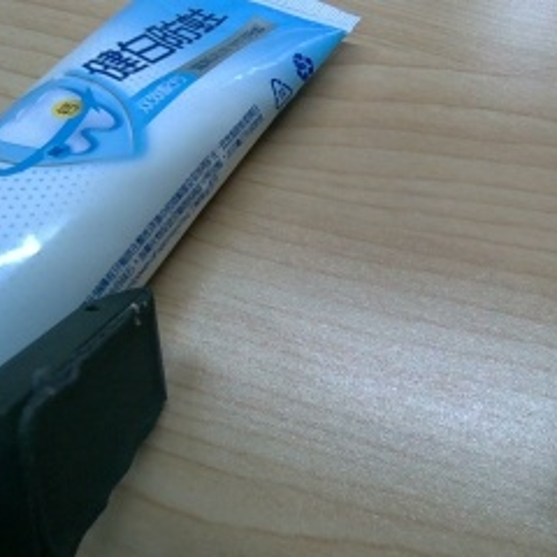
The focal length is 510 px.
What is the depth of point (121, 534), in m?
0.089
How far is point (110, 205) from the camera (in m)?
0.091
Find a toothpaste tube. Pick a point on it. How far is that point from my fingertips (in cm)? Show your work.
Where the fingertips would meet: at (394, 307), depth ≈ 11.2 cm
Toothpaste tube: at (45, 223), depth ≈ 8.5 cm
Ahead = object depth - fingertip depth = 8.5 - 11.2 = -2.7 cm
Right of the fingertips ≈ -6.1 cm
Down from the fingertips ≈ -1.6 cm
Total distance = √(ahead² + right² + down²) = √((-2.7)² + (-6.1)² + (-1.6)²) = 6.9 cm
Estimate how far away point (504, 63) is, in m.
0.140
